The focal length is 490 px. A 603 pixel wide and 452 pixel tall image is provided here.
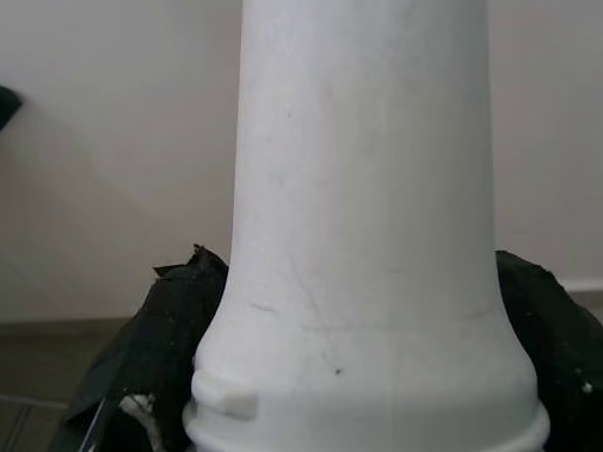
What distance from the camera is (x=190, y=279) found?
7.8 cm

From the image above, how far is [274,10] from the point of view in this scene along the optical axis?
0.208ft

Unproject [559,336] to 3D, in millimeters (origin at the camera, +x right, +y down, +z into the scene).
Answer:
(35, 15, 65)

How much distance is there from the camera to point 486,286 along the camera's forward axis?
0.208ft

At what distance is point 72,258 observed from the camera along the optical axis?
0.876 m

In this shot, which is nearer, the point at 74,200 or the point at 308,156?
the point at 308,156

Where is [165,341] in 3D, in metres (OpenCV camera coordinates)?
(-0.018, 0.015, 0.065)

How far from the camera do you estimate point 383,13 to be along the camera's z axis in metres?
0.058

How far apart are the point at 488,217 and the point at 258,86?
3.6 cm

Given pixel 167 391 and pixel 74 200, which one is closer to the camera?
pixel 167 391

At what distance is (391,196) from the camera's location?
2.27 inches

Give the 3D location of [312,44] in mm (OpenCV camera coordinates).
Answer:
(1, -23, 60)

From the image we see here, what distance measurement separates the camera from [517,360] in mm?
62

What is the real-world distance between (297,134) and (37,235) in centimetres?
90.4

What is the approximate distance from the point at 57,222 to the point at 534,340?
86.6cm

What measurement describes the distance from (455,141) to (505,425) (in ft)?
0.114

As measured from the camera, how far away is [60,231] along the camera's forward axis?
829 mm

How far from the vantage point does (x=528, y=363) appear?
0.064 m

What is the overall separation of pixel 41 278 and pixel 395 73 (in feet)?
3.366

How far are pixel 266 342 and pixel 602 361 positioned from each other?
42 mm

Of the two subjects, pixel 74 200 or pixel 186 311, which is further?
pixel 74 200
